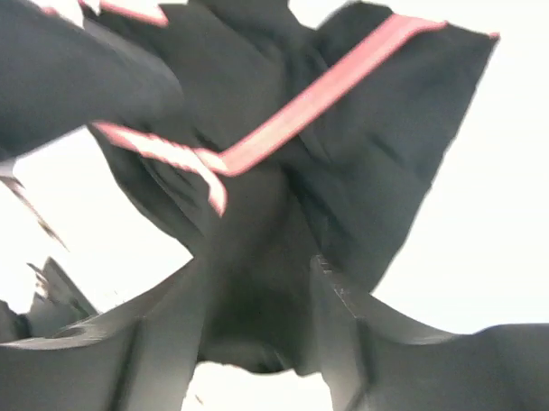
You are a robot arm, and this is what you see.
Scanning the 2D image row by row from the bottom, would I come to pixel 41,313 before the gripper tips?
Yes.

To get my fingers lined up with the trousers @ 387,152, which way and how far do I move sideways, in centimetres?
It's 7.8 centimetres to the right.

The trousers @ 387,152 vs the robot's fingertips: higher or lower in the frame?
In the frame, the trousers @ 387,152 appears higher than the robot's fingertips.

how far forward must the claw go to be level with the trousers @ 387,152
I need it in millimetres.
92 millimetres in the pointing direction.

